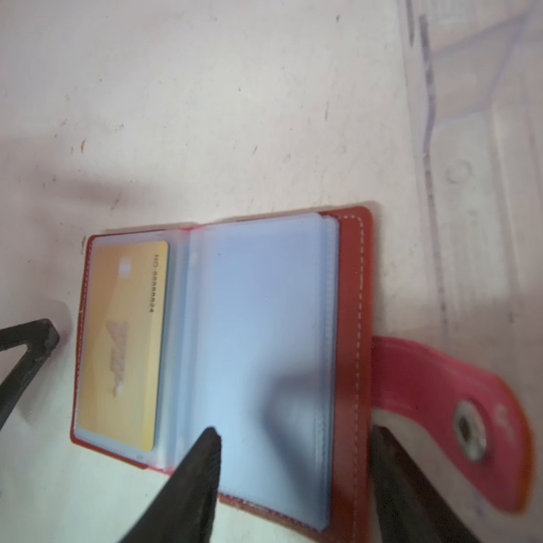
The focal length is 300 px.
- If you kept only the pixel columns with index above width / 2, would the gold card at <121, 342> still be visible?
- no
- In photo terms, if a rope tied to the gold card at <121, 342> is pulled rightwards, does the gold card at <121, 342> move away from the centre or toward the centre?
- toward the centre
